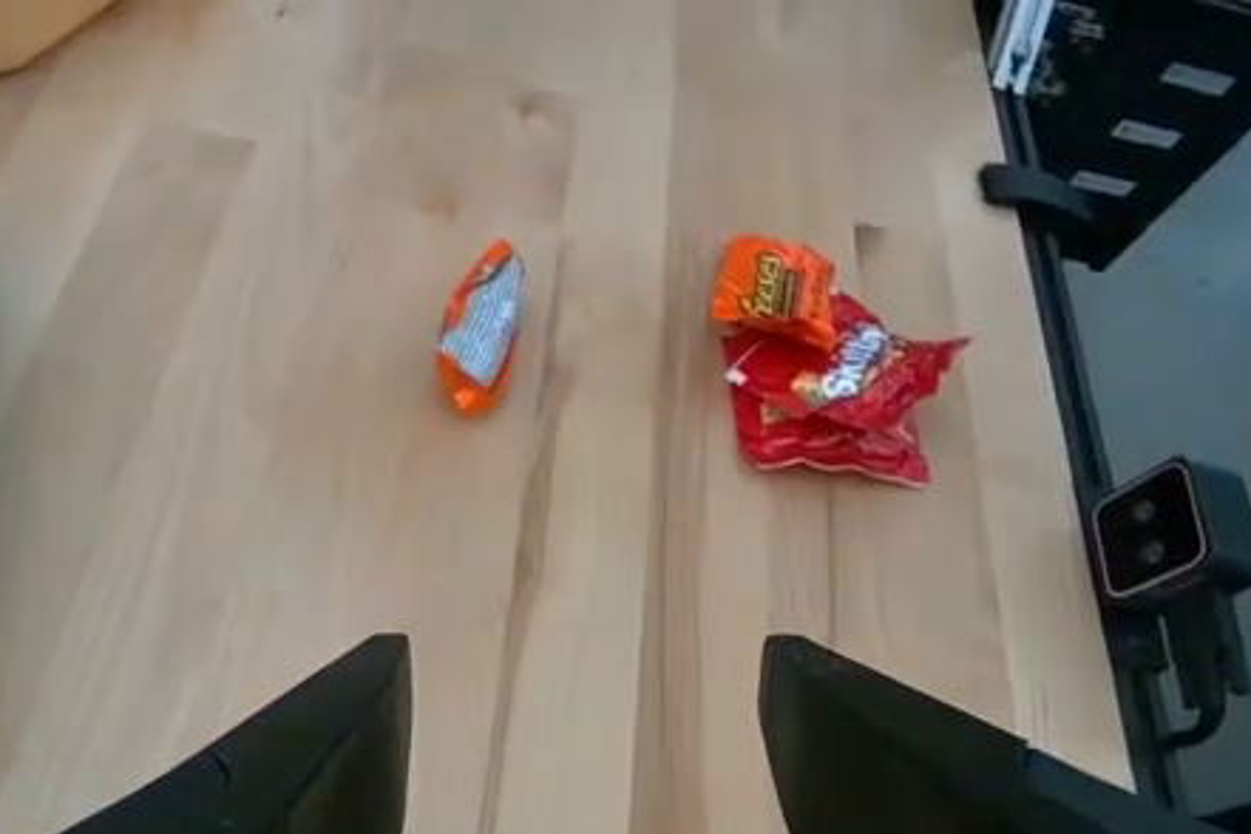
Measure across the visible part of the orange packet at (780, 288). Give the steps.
Actual size ~ 4.8 cm
Opposite edges: (717, 275), (828, 299)
Apparent size = sqrt((828 - 717)**2 + (299 - 275)**2) = 114 px
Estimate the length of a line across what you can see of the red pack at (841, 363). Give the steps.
Actual size ~ 6.7 cm
Opposite edges: (766, 335), (925, 396)
Apparent size = sqrt((925 - 766)**2 + (396 - 335)**2) = 170 px
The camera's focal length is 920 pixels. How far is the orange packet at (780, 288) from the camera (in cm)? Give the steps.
Distance from the camera = focal length * actual size / apparent size = 920 * 4.8 / 114 = 38.7 cm
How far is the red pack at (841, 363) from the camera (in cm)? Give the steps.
Distance from the camera = focal length * actual size / apparent size = 920 * 6.7 / 170 = 36.3 cm
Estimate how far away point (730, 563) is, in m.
0.345
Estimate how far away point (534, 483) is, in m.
0.348
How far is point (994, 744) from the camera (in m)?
0.076
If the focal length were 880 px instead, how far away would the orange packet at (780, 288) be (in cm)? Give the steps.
Distance from the camera = focal length * actual size / apparent size = 880 * 4.8 / 114 = 37.1 cm
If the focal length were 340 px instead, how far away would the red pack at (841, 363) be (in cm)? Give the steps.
Distance from the camera = focal length * actual size / apparent size = 340 * 6.7 / 170 = 13.4 cm
